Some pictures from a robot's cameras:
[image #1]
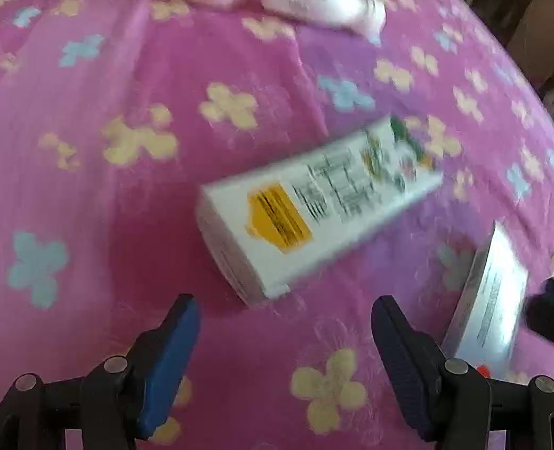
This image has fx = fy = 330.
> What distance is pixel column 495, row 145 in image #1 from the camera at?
10.2 inches
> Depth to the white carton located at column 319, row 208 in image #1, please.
5.2 inches
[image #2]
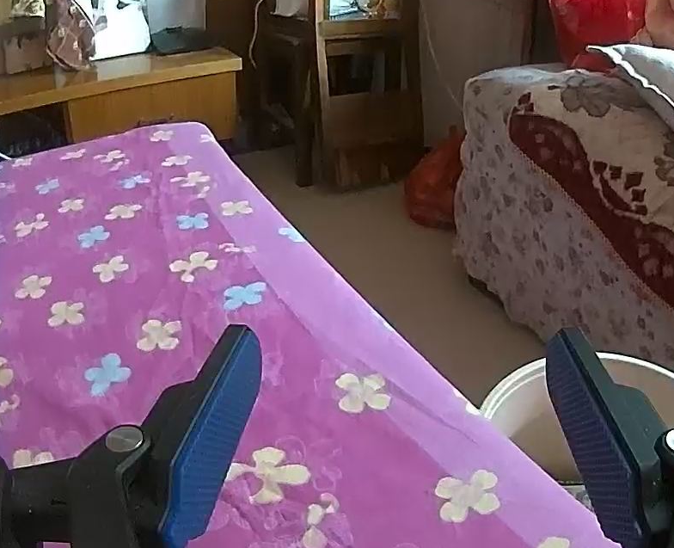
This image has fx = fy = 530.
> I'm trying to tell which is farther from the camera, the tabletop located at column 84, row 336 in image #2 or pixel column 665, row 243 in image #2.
pixel column 665, row 243 in image #2
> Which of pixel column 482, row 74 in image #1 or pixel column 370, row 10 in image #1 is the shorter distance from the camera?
pixel column 370, row 10 in image #1
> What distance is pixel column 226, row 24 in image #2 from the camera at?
66.6 inches
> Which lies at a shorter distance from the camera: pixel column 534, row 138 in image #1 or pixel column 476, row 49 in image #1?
pixel column 534, row 138 in image #1
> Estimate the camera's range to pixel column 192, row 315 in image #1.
4.3 inches
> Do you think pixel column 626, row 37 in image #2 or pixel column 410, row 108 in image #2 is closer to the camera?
pixel column 626, row 37 in image #2
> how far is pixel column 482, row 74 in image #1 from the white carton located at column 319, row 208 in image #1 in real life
14.4 inches
